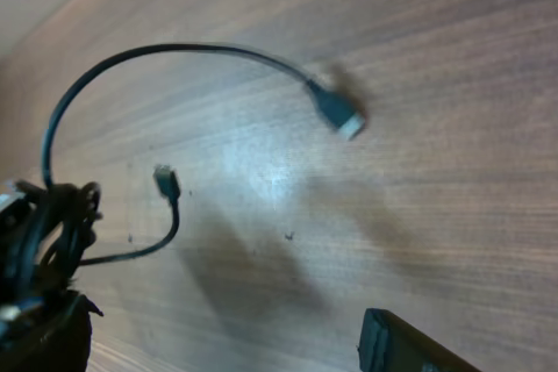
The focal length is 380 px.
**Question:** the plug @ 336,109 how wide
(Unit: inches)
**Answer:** 0.8 inches

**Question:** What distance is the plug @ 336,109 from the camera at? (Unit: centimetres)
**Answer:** 28.0 centimetres

